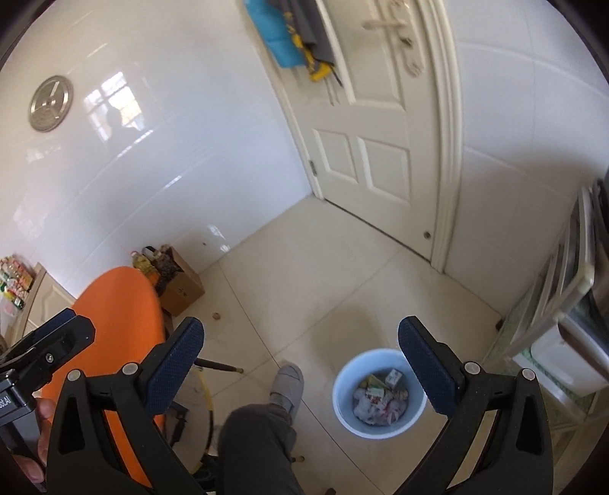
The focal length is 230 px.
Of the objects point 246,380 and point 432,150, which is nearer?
point 432,150

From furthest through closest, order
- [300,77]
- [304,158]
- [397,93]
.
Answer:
1. [304,158]
2. [300,77]
3. [397,93]

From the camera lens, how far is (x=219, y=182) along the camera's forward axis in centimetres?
127.8

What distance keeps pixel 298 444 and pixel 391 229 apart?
1081mm

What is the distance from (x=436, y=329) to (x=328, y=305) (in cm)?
50.1

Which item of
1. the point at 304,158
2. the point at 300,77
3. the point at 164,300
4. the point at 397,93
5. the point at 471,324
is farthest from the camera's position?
the point at 304,158

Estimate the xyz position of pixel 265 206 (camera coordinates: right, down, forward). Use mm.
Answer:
(-216, -297, 1541)

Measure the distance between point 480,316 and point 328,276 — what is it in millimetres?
769

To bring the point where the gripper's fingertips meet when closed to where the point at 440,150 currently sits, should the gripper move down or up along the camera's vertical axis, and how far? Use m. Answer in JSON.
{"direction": "up", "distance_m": 0.355}

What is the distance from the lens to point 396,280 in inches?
40.20

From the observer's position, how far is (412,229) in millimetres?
999

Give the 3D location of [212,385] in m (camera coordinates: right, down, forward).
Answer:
(-0.403, 0.629, 0.920)

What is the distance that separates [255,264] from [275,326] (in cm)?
43.8

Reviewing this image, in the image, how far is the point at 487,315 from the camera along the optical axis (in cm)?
73.6

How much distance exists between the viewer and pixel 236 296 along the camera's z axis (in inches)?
49.59

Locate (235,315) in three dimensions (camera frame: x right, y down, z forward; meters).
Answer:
(-0.328, 0.335, 1.167)

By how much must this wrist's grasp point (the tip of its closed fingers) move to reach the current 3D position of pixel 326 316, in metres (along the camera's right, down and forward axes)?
(0.124, 0.254, 0.892)

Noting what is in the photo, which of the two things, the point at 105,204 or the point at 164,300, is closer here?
the point at 105,204

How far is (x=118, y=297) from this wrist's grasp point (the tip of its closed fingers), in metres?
0.436

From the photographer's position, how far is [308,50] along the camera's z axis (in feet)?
1.946

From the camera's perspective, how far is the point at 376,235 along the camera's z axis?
1.247 metres

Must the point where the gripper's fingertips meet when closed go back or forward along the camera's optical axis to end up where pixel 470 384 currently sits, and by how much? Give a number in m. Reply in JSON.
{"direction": "back", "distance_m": 0.076}

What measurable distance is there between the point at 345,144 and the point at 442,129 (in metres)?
0.554

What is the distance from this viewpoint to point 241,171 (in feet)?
4.339

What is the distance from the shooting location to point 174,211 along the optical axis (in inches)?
47.31

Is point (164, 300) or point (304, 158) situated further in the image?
point (304, 158)

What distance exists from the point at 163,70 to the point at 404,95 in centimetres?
110.3
